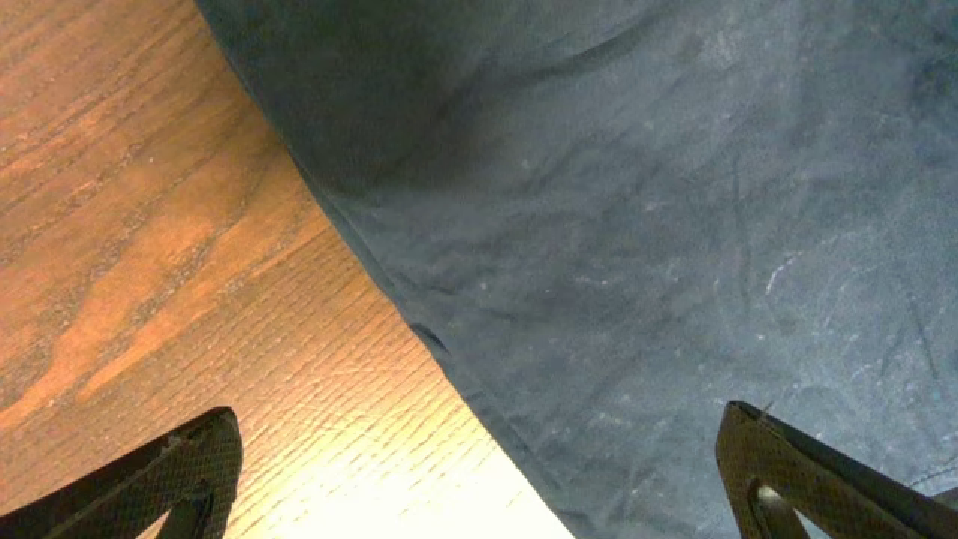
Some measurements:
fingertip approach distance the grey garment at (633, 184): 13 centimeters
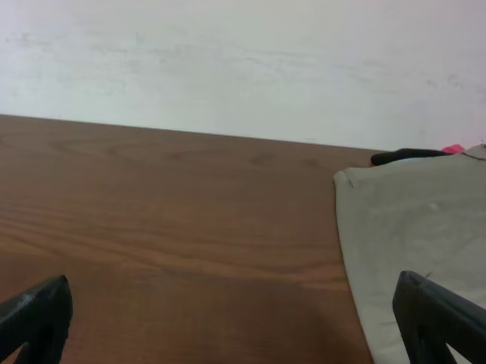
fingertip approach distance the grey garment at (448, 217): 28 centimeters
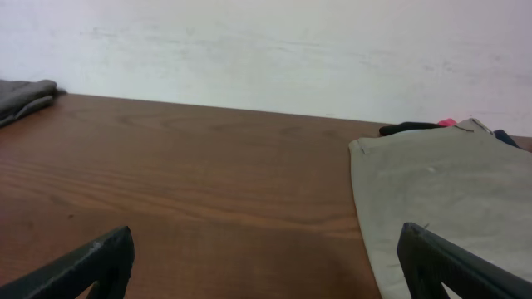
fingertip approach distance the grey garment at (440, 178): 28 centimeters
